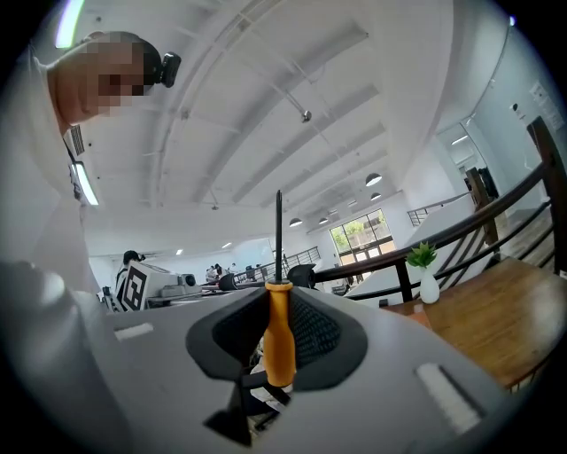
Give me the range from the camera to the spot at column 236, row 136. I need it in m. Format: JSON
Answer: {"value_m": 2.514}
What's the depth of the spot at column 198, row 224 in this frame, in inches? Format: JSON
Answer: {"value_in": 172.1}
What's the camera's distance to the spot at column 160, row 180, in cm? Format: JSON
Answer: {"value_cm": 230.6}
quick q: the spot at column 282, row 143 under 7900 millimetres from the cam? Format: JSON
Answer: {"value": true}
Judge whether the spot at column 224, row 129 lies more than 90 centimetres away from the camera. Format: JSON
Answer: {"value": true}
